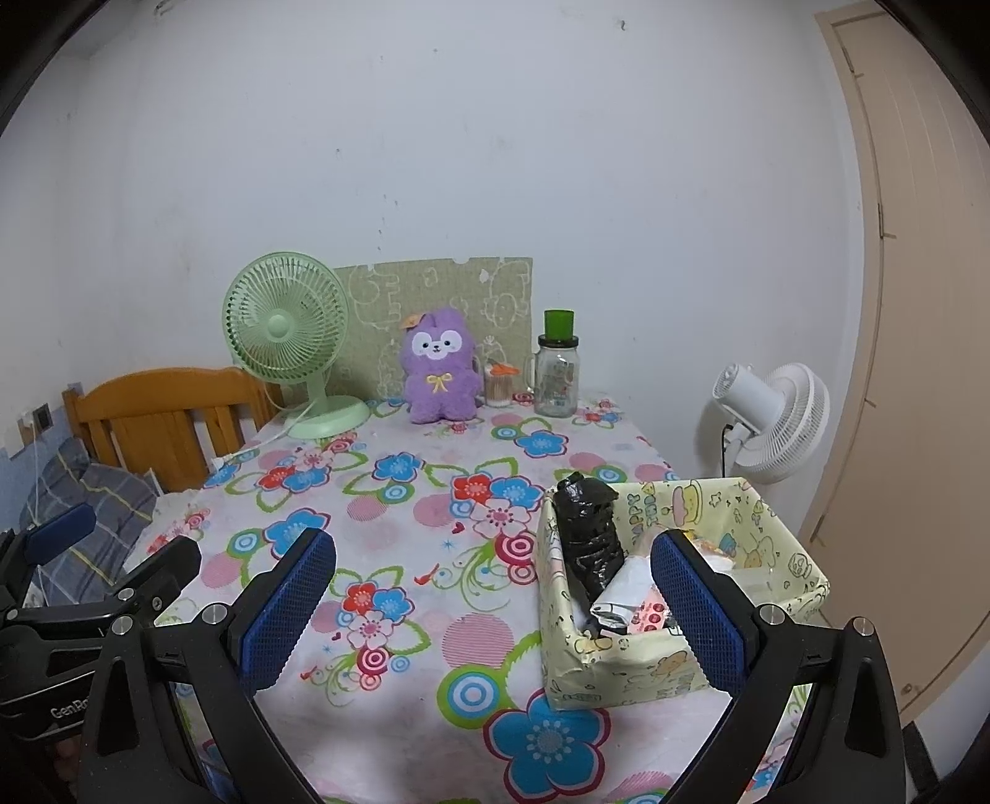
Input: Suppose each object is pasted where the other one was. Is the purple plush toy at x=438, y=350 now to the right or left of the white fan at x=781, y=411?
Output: right
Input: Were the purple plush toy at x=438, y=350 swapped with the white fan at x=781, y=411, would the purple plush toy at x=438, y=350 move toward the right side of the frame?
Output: yes
